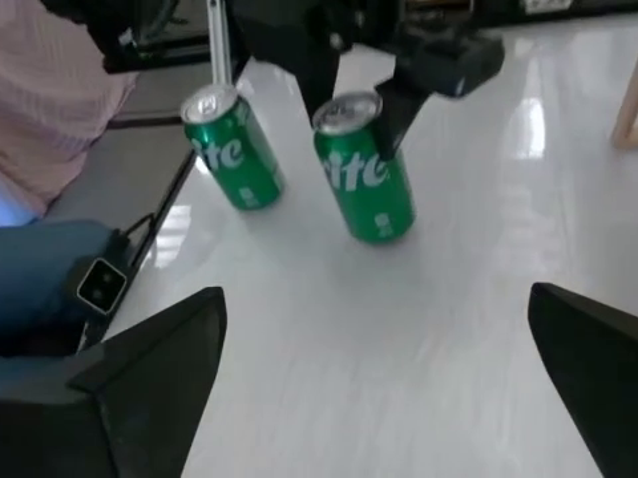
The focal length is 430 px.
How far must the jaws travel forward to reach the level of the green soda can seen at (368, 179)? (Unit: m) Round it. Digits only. 0.23
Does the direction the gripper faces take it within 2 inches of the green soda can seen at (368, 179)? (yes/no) Yes
